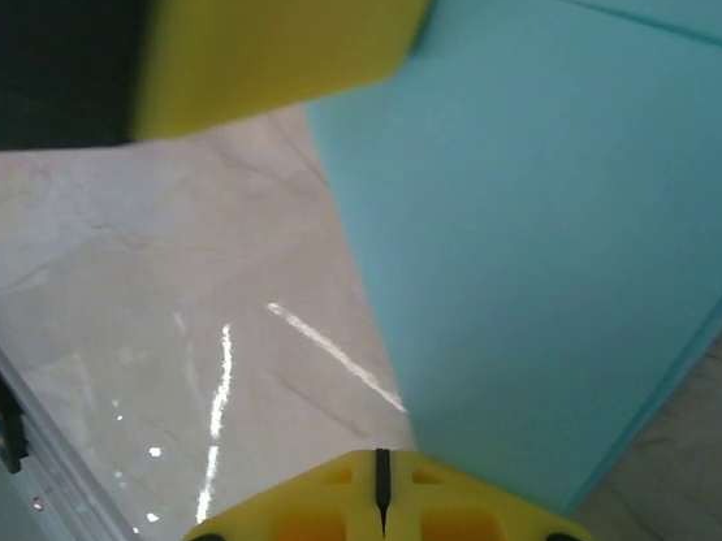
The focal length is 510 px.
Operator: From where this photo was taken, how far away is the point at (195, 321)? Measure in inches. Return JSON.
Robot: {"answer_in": 5.5}
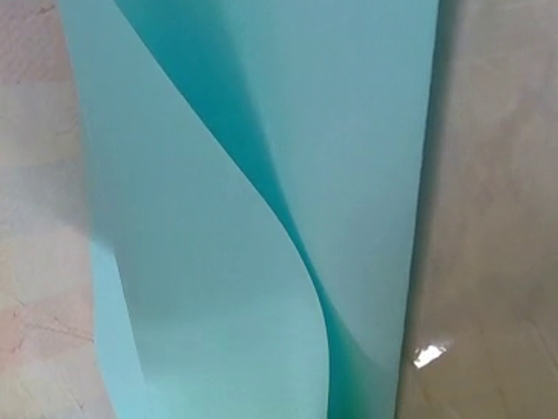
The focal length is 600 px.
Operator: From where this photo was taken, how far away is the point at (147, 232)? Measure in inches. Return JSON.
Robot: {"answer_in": 4.6}
